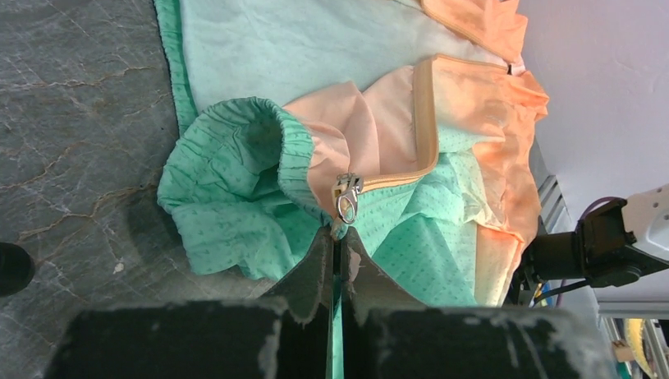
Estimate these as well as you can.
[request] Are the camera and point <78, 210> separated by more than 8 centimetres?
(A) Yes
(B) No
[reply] A
